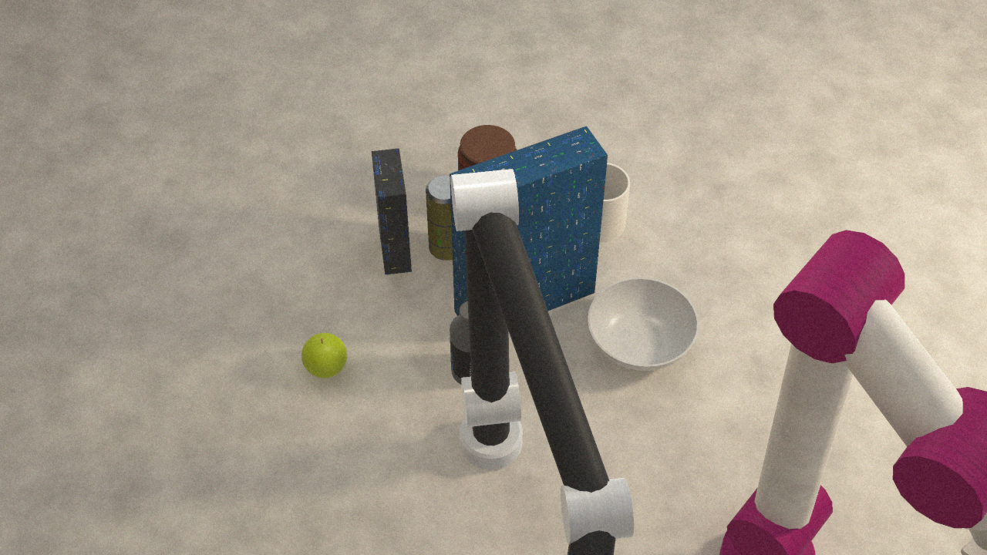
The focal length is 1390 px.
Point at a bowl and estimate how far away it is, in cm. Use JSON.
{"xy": [643, 323], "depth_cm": 196.3}
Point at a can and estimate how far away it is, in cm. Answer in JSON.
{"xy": [439, 217], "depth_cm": 196.0}
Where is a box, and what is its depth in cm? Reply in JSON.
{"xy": [392, 210], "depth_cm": 191.4}
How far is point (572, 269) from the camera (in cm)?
193.0
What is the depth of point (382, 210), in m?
1.910
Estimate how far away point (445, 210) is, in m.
1.946
